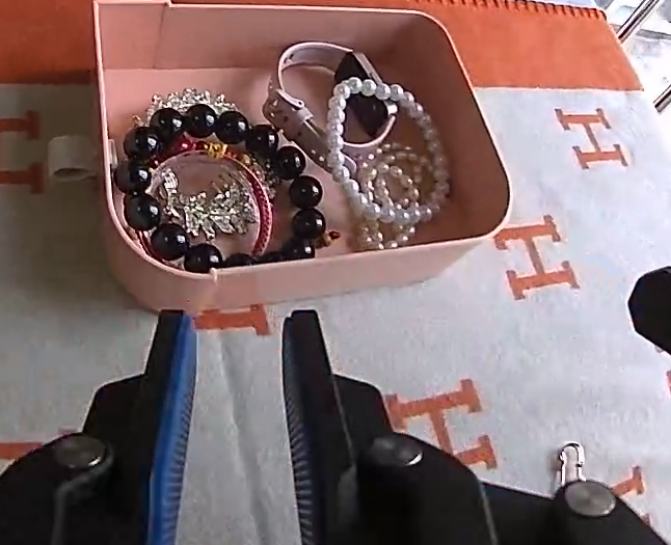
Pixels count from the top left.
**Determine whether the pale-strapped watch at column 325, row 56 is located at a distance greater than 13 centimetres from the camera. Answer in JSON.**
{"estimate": true}

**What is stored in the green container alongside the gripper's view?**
The container is pink rather than green, and it holds bracelets and a watch.

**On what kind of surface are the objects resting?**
A pale cloth with orange H-shaped motifs.

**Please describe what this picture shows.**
A two-jawed gripper is positioned before an open container holding beaded bracelets, other jewellery and a watch, all set on a patterned cloth.

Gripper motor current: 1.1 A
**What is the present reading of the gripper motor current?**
The gripper motor current is 1.1 A.

